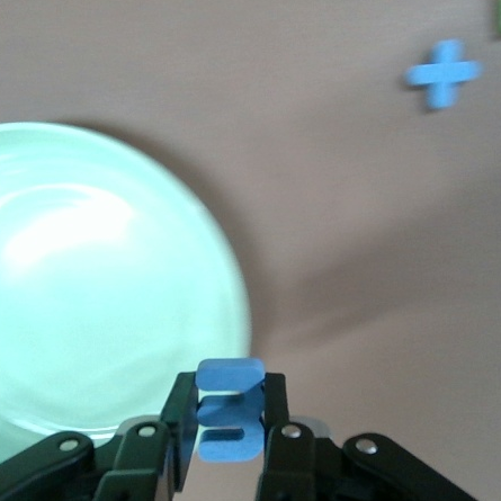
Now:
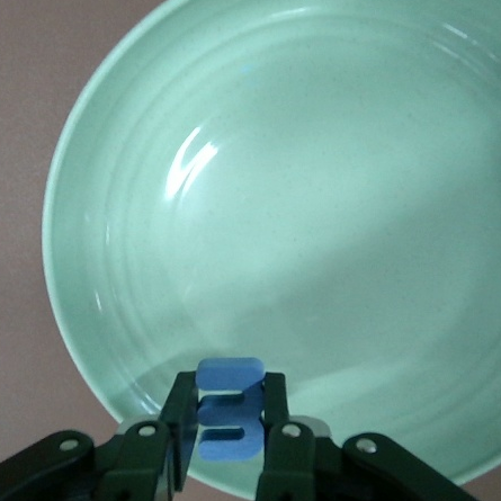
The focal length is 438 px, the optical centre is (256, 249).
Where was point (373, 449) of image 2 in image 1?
on the gripper
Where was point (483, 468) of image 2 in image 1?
hidden
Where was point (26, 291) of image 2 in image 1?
out of view
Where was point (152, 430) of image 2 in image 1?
on the gripper
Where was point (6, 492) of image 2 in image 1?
on the gripper
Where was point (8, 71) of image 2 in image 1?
out of view
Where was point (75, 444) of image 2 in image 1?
on the gripper
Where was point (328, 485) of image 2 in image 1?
on the gripper
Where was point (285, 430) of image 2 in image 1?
on the gripper
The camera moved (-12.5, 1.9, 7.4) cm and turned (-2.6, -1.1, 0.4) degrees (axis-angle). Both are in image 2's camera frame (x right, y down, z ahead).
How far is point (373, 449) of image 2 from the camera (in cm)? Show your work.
Match in image 1: it moves with the camera, so can't triangulate
Depth ≈ 10.7 cm
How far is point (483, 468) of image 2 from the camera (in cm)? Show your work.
Match in image 1: hidden, so can't triangulate
Depth ≈ 16.3 cm
